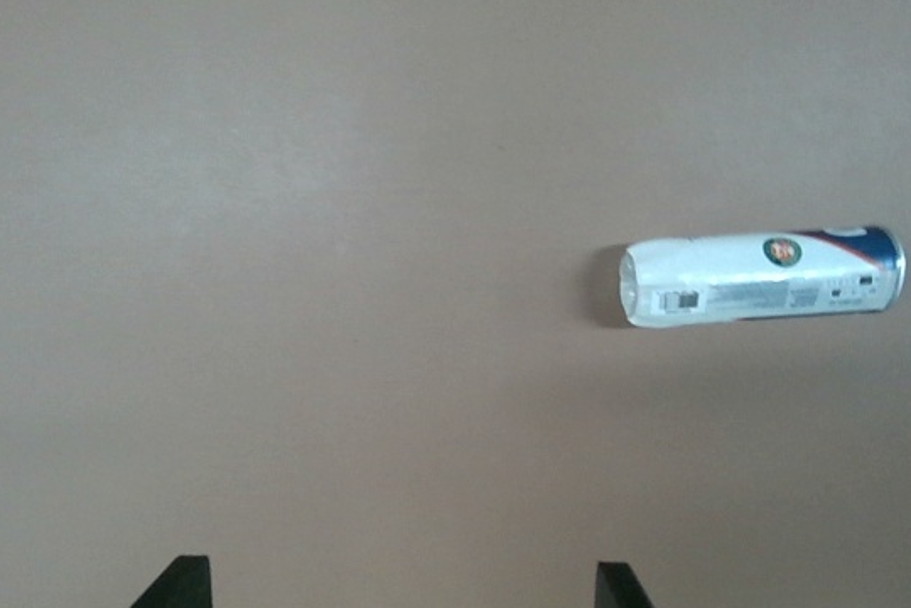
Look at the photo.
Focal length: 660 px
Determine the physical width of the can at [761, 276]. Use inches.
about 2.7 inches
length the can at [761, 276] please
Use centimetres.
about 22.8 centimetres
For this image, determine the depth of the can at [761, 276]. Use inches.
about 20.6 inches
